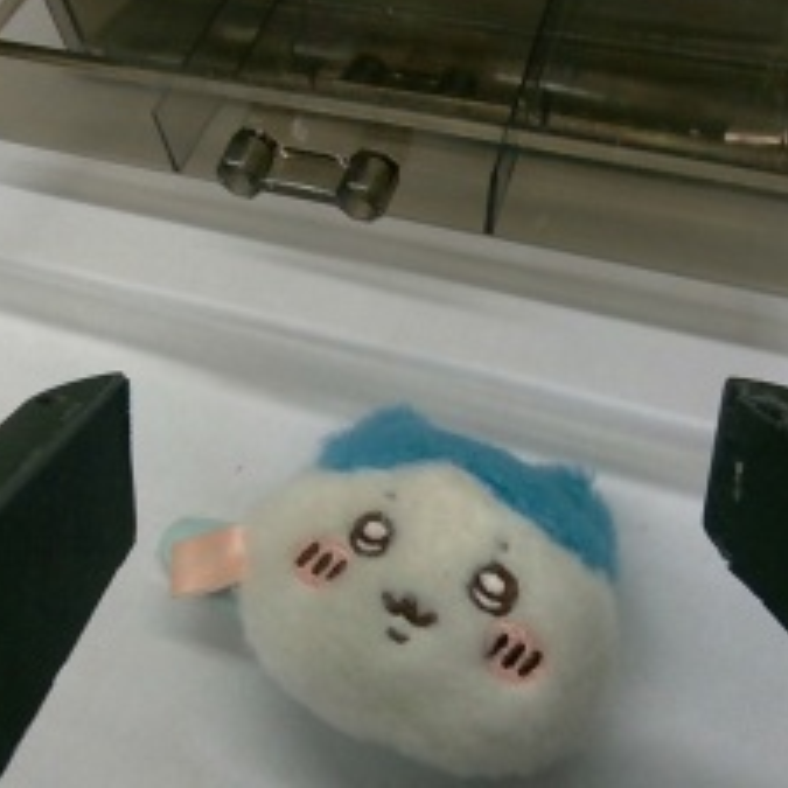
> What depth would a depth sensor at the camera report for the plush toy at <418, 569>? Give it in cm.
Approximately 11.7cm
> Planning a pinch grasp on the plush toy at <418, 569>: how wide is it? Give it in cm.
Approximately 6.3cm
